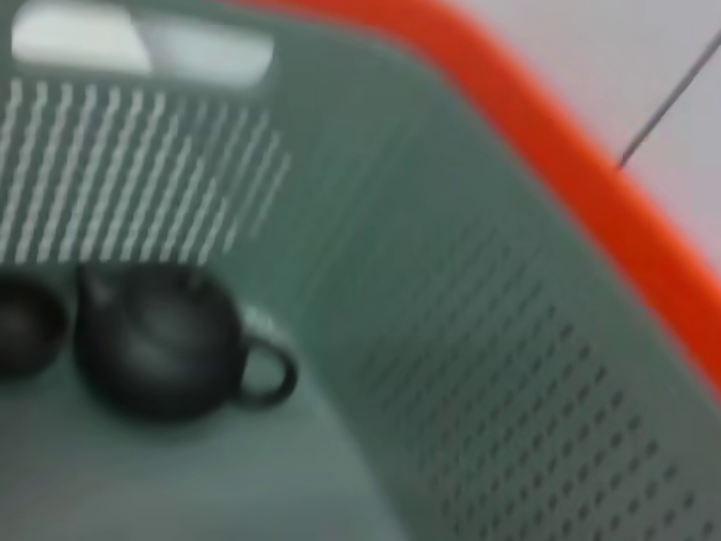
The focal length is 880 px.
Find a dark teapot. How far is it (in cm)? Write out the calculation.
Pixel: (159, 354)
Edge pixels: (186, 267), (186, 420)
Size in the image = 420 - 267 = 153 px
Actual size ~ 6.8 cm
Depth = focal length * actual size / size in the image = 880 * 6.8 / 153 = 39.1 cm
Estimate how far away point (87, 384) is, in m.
0.39
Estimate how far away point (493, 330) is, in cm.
37.4
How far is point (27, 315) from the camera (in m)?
0.39
